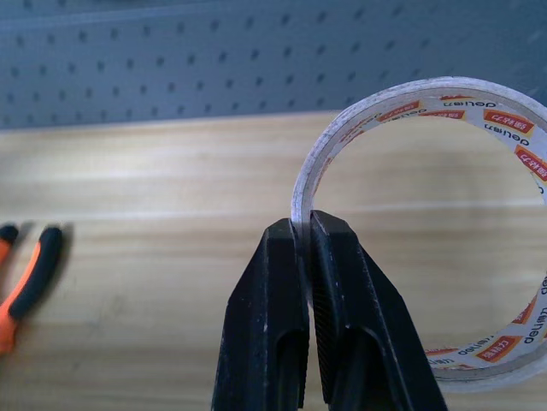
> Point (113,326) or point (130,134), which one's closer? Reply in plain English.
The nearer one is point (113,326).
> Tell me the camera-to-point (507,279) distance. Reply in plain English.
20.8 centimetres, roughly.
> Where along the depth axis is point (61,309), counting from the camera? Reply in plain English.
Roughly 23.0 centimetres.
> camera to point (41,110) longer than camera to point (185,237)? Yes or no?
yes
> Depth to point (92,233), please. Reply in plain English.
Point (92,233) sits about 26.3 centimetres away.
